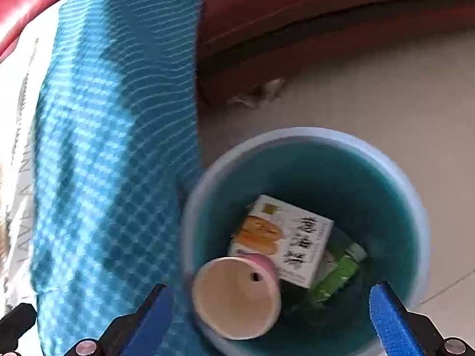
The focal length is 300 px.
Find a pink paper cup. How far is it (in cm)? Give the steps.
Location: (237, 298)
Endpoints: (230, 256), (243, 339)
Apparent size = √((243 − 230)² + (339 − 256)²) = 84 px
Real size ≈ 7.3 cm
Depth = focal length × real size / apparent size = 300 × 7.3 / 84 = 26.1 cm
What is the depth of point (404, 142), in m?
0.72
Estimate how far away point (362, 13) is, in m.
0.54
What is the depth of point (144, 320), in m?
0.09
